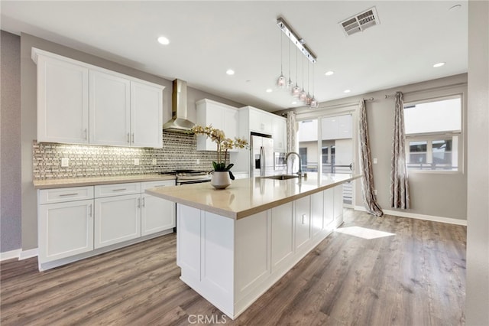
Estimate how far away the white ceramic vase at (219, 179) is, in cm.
168.0
